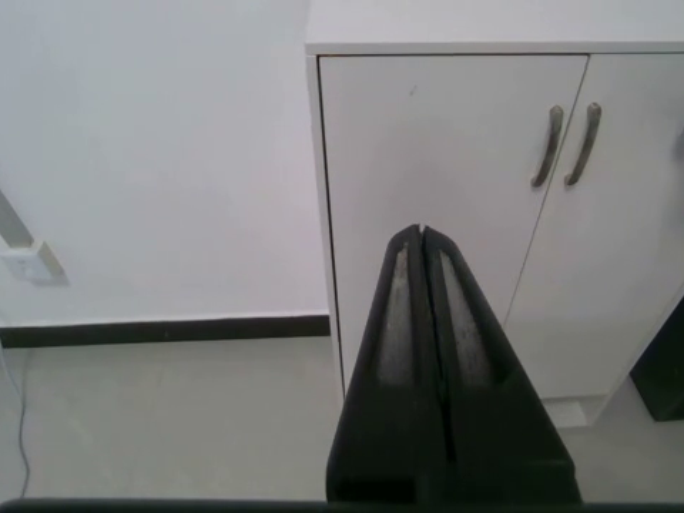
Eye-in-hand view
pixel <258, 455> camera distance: 860 mm
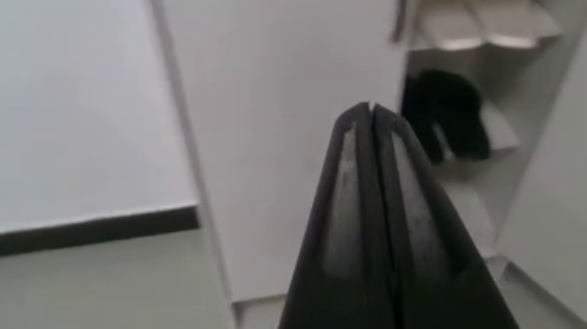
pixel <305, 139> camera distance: 553 mm
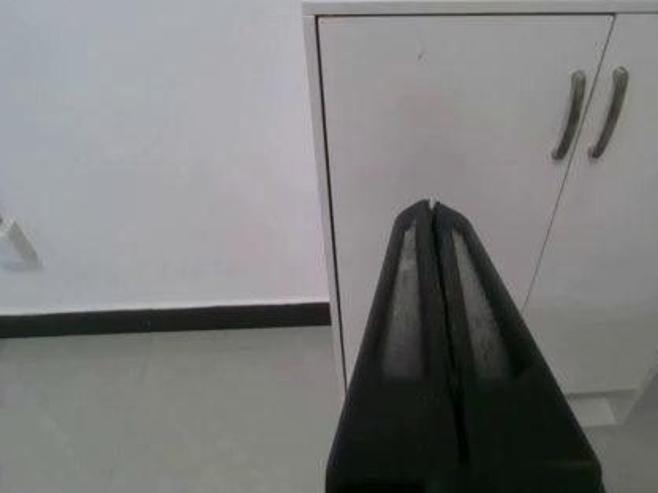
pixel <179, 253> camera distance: 906 mm
